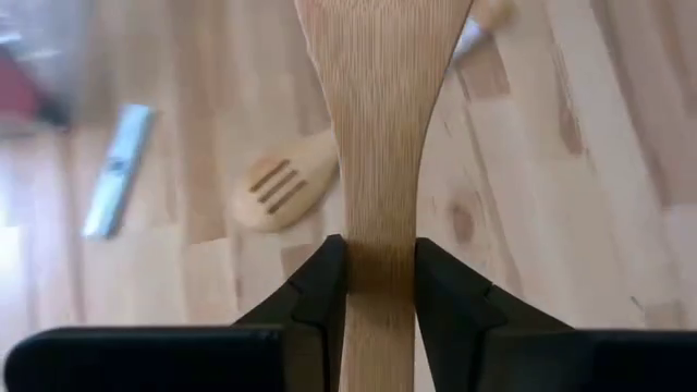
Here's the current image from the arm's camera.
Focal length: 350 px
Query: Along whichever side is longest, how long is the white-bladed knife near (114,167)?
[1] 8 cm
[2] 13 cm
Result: 2
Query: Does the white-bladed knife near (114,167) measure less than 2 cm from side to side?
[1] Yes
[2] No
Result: 2
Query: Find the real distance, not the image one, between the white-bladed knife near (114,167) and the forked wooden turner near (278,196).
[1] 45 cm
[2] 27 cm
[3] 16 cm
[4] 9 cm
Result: 3
